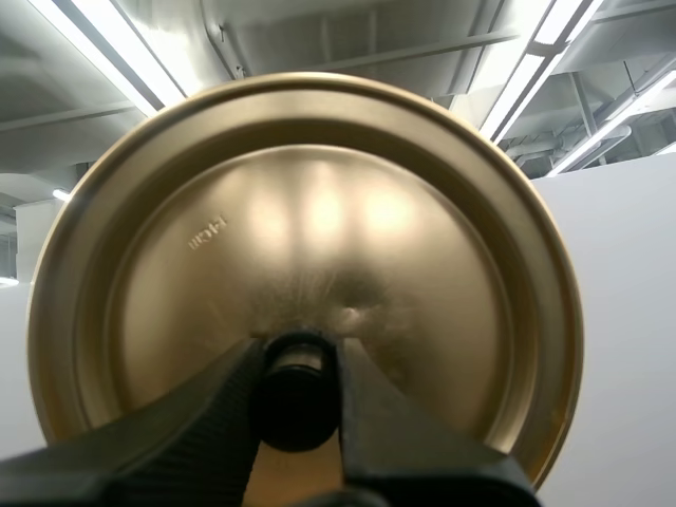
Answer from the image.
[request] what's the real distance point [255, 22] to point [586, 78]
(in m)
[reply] roughly 2.39 m
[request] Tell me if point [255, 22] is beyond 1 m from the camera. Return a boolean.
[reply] true
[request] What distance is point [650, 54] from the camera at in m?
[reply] roughly 2.47 m
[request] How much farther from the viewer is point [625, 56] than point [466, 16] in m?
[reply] roughly 0.43 m
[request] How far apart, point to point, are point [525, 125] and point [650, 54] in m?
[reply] roughly 1.02 m
